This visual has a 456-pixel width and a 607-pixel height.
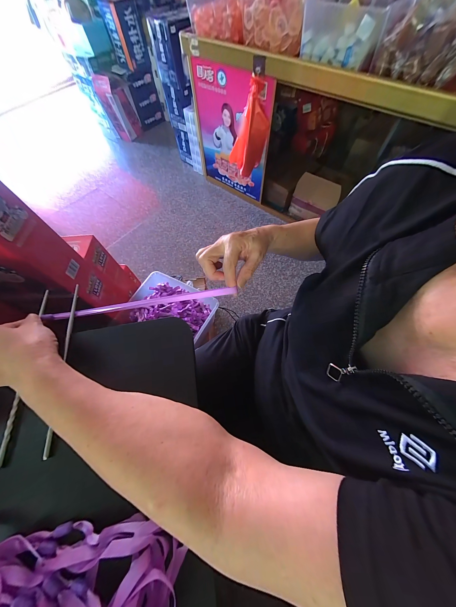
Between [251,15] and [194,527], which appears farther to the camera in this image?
[251,15]

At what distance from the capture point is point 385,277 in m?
0.165

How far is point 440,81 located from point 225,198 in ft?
3.887

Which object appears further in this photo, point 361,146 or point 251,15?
point 361,146

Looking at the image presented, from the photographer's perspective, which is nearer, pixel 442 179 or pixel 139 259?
pixel 442 179

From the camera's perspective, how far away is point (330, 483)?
0.147 metres

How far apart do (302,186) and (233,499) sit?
1.484 metres

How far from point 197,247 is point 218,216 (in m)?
0.339

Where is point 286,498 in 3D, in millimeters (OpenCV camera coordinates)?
(42, 141, 141)

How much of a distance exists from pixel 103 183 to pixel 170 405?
2.258 m

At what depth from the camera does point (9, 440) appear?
0.224 meters

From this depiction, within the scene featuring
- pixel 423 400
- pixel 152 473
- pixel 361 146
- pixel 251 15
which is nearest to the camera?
pixel 423 400

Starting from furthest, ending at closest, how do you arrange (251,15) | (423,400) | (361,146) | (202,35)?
(361,146) → (202,35) → (251,15) → (423,400)

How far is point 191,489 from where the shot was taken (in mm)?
150

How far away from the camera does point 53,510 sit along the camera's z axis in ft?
0.700

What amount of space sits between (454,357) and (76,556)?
0.350 metres

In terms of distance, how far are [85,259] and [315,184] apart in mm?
1292

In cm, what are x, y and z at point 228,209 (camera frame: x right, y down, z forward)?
(0.6, -73.3, 151.7)

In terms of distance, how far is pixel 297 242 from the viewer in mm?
366

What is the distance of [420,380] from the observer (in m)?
0.138

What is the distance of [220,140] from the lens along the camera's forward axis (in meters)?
1.313

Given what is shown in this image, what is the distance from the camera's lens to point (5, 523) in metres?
0.199

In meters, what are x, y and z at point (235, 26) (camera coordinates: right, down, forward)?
(0.037, -1.351, 0.946)
